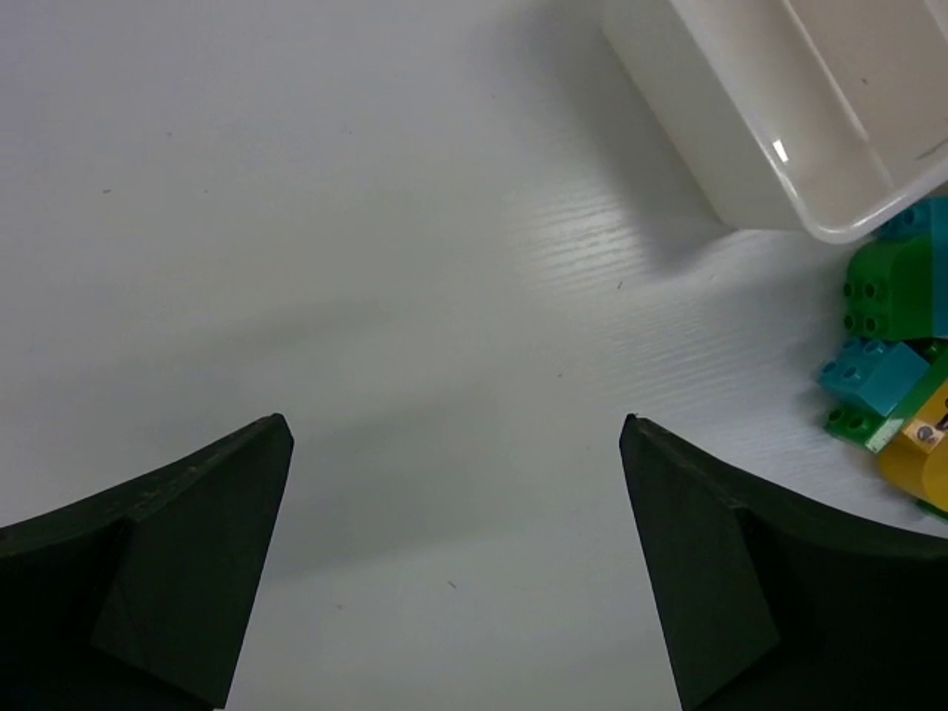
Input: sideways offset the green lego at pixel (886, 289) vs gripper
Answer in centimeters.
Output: right 19.4
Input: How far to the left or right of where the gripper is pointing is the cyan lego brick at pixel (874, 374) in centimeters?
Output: right 19.0
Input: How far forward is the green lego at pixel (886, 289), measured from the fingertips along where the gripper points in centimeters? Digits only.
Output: 11.0
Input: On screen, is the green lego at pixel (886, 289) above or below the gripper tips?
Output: above
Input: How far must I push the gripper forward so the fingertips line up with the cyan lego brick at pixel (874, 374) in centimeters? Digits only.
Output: 8.1
